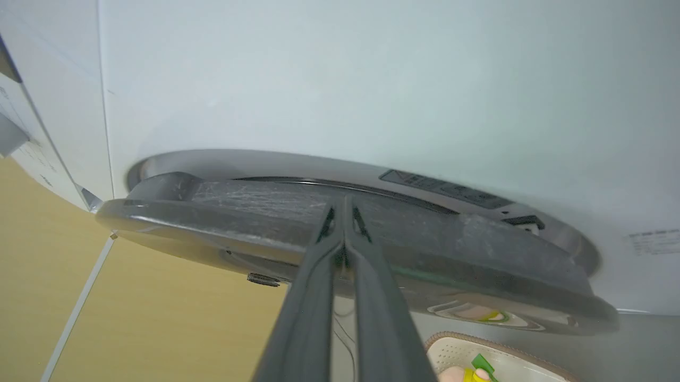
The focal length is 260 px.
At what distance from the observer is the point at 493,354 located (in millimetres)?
477

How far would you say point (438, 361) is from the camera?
0.528m

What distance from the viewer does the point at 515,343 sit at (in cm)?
46.4

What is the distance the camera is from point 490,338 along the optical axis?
494 mm
